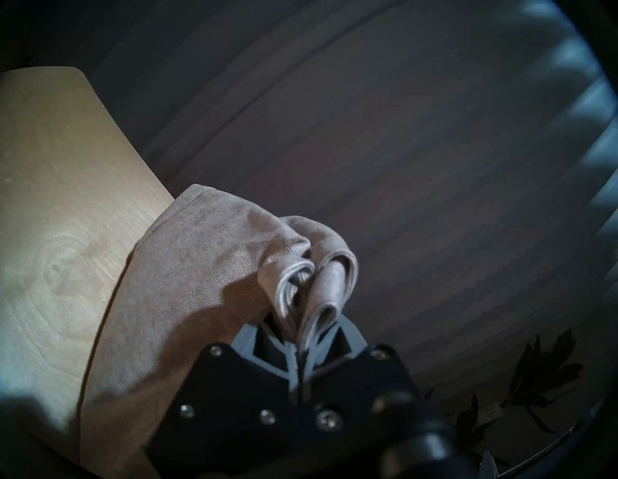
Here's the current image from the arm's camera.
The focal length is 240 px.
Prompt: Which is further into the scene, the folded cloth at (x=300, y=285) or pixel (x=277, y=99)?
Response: pixel (x=277, y=99)

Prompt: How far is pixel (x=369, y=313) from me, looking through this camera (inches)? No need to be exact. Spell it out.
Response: forty inches

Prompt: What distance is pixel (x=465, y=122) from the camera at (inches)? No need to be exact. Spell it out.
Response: twenty-seven inches

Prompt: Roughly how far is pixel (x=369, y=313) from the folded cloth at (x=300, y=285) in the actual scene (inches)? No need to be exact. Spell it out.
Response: thirty-nine inches

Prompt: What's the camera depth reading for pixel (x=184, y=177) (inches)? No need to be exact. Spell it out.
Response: thirty-four inches

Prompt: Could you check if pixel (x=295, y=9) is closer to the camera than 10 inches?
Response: no

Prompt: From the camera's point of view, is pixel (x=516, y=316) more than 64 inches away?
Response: no

